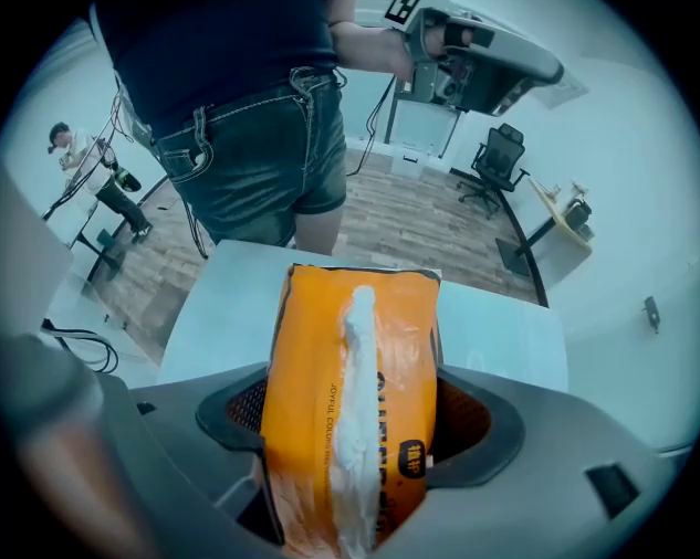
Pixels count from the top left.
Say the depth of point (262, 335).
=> 23.7 cm
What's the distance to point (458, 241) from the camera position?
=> 135.0 cm
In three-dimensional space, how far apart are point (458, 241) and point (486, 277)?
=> 40.7 cm
